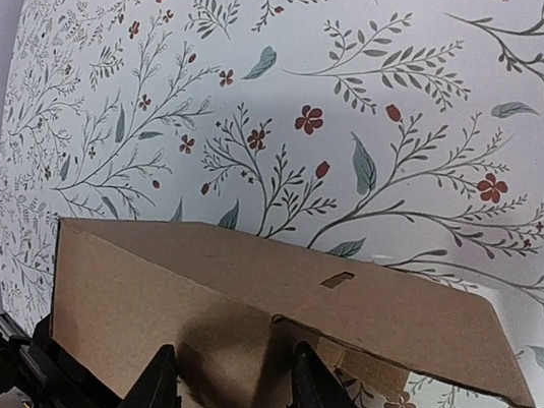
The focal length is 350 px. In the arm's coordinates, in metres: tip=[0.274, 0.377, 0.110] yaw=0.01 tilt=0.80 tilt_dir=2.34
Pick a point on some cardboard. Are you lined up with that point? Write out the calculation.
Cardboard: at (231, 296)
Where the gripper would land if lowered vertically: (233, 358)
Gap right in the image: about 0.005 m
Gap up in the image: about 0.021 m
Image right, in the arm's axes = (cos(yaw), sin(yaw)) = (cos(0.01), sin(0.01)) = (1.000, 0.010)
Image up, in the arm's axes = (-sin(yaw), cos(yaw)) = (-0.010, 1.000)
Move = gap right * image right + gap up * image up = 0.005 * (1.000, 0.010) + 0.021 * (-0.010, 1.000) = (0.005, 0.021) m
New position = tip + move = (0.274, 0.377) + (0.005, 0.021) = (0.279, 0.398) m
Distance to move = sqrt(0.005^2 + 0.021^2) = 0.022 m
Lined up (within 0.02 m)? 0.022 >= 0.02, so no
